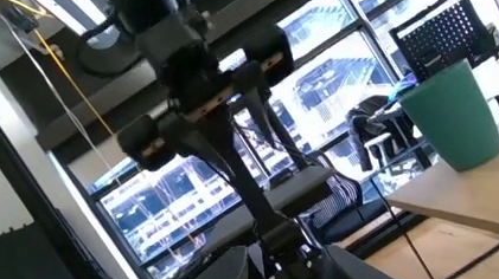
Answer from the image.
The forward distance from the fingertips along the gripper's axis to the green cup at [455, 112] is 310 millimeters.
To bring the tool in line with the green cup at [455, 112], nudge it right.
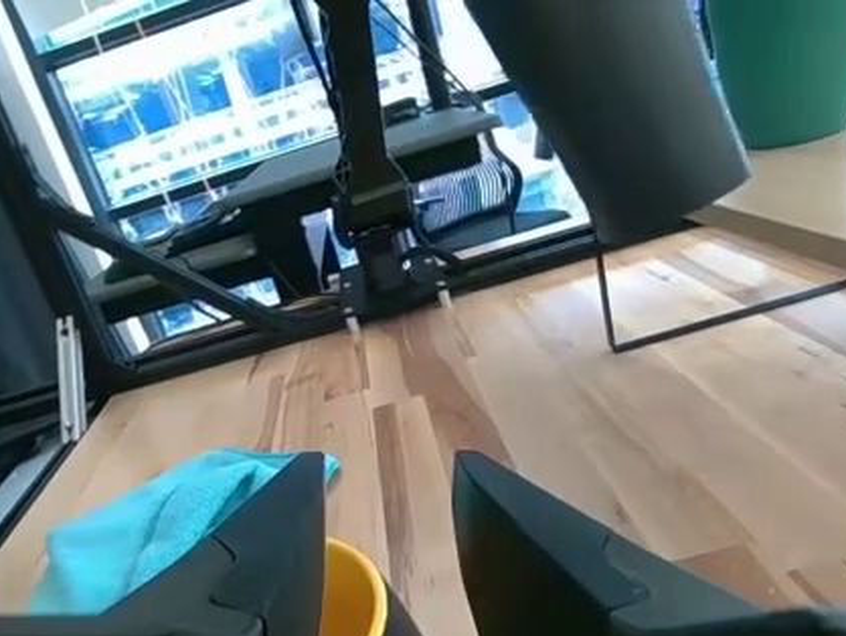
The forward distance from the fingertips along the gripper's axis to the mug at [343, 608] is 83 millimeters.
